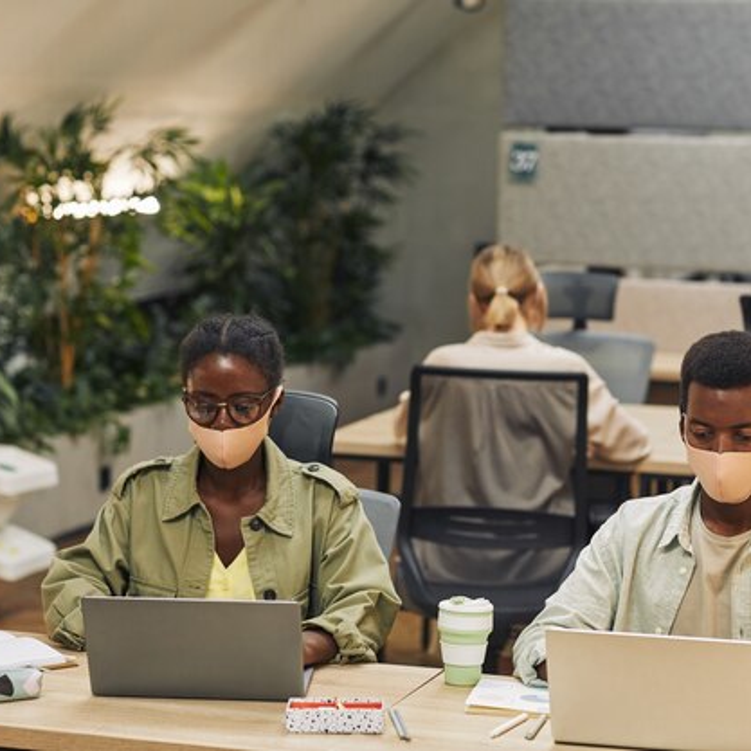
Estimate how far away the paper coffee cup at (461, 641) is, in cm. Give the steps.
Opposite edges: (467, 597), (460, 686)
Actual size across the line of sight ≈ 12.2 cm
Size in pixels = sqrt((467 - 460)^2 + (686 - 597)^2) = 89 px
Focal length ≈ 1930 px
Depth = focal length * actual size / size in pixels = 1930 * 12.2 / 89 = 264.6 cm
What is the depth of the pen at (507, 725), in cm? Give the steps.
Opposite edges: (488, 737), (529, 714)
Actual size across the line of sight ≈ 5.8 cm
Size in pixels = sqrt((529 - 488)^2 + (737 - 714)^2) = 47 px
Depth = focal length * actual size / size in pixels = 1930 * 5.8 / 47 = 238.2 cm
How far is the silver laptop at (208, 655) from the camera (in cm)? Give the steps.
Opposite edges: (85, 645), (301, 652)
Actual size across the line of sight ≈ 27.9 cm
Size in pixels = sqrt((301 - 85)^2 + (652 - 645)^2) = 216 px
Depth = focal length * actual size / size in pixels = 1930 * 27.9 / 216 = 249.3 cm
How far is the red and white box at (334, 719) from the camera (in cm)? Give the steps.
Opposite edges: (285, 716), (385, 717)
Actual size across the line of sight ≈ 12.5 cm
Size in pixels = sqrt((385 - 285)^2 + (717 - 716)^2) = 100 px
Depth = focal length * actual size / size in pixels = 1930 * 12.5 / 100 = 241.2 cm
